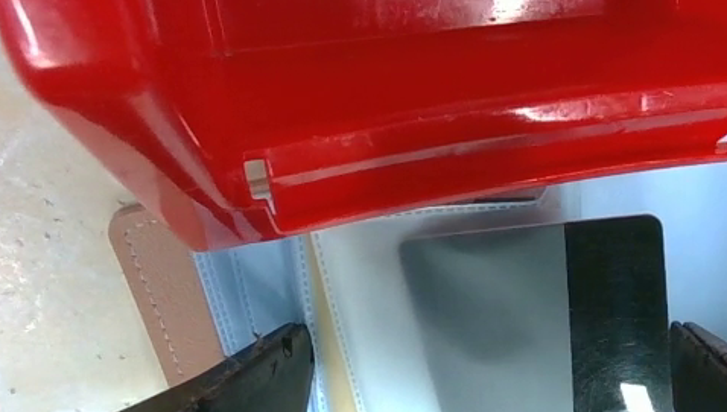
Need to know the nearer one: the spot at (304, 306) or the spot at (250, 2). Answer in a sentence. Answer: The spot at (250, 2) is nearer the lens.
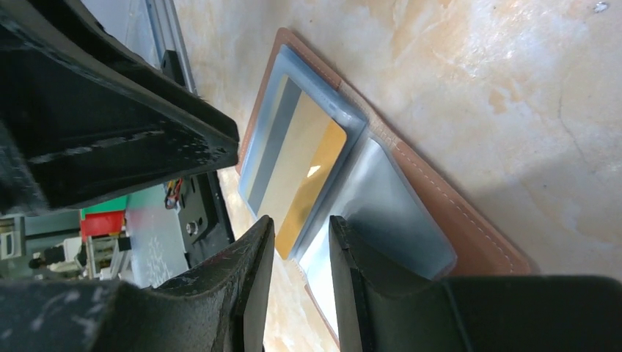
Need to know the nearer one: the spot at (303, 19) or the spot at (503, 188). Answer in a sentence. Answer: The spot at (503, 188) is nearer the lens.
